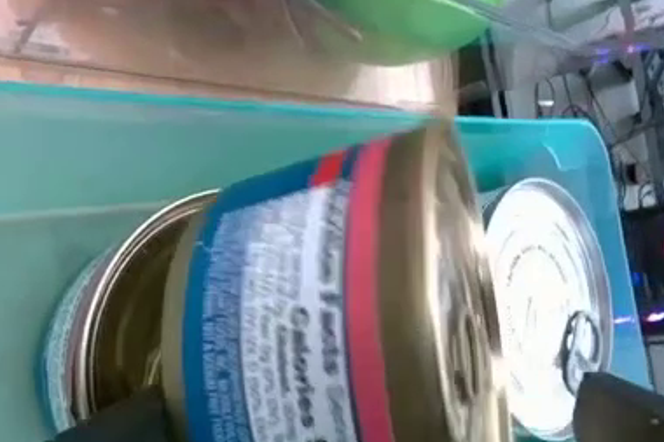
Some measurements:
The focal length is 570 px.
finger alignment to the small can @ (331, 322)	left by 1.0 centimetres, up by 2.3 centimetres
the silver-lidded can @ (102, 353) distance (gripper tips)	5.6 centimetres
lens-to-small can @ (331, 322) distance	8.2 centimetres
